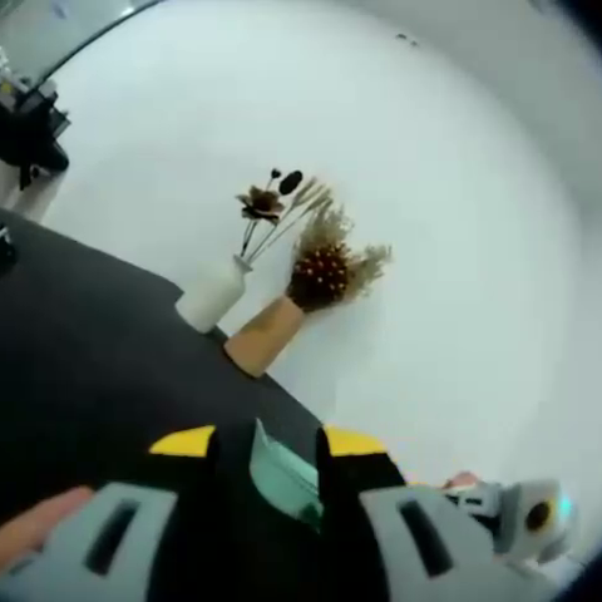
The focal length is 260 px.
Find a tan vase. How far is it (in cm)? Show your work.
Pixel: (270, 331)
Edges: (252, 320), (281, 349)
Size in the image = √((281 − 252)² + (349 − 320)²) = 41 px
True size ≈ 7.0 cm
Depth = focal length × true size / size in the image = 260 × 7.0 / 41 = 44.4 cm
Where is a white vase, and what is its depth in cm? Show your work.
Pixel: (205, 301)
Edges: (200, 276), (231, 307)
Size in the image = √((231 − 200)² + (307 − 276)²) = 44 px
True size ≈ 7.2 cm
Depth = focal length × true size / size in the image = 260 × 7.2 / 44 = 42.5 cm
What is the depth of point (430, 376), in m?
0.559
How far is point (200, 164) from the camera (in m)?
0.613
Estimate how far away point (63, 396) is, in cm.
9.5
